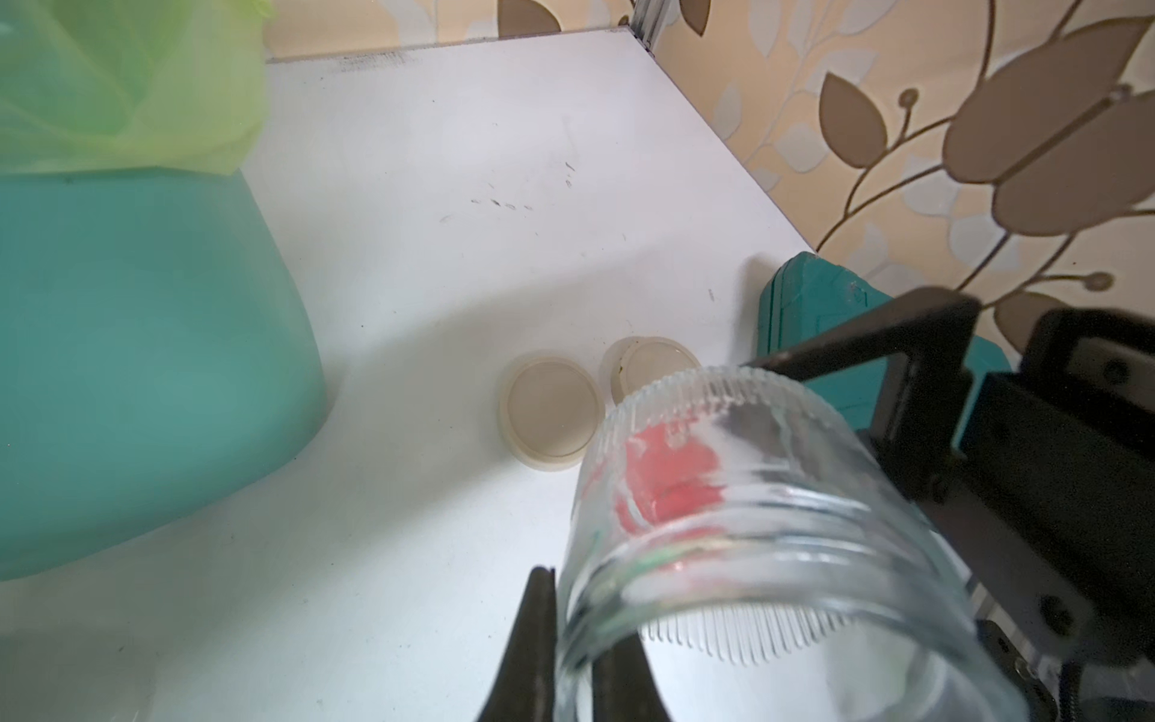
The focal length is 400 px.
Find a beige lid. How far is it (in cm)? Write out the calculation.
Position in the image: (551, 412)
Edge pixels: (522, 460), (574, 362)
Apparent size = sqrt((574 - 522)^2 + (460 - 362)^2) = 111 px
Real size ≈ 8.2 cm
Distance = focal length * real size / apparent size = 400 * 8.2 / 111 = 29.5 cm
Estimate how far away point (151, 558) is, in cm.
21.8
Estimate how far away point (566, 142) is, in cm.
43.9
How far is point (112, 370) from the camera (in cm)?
11.7
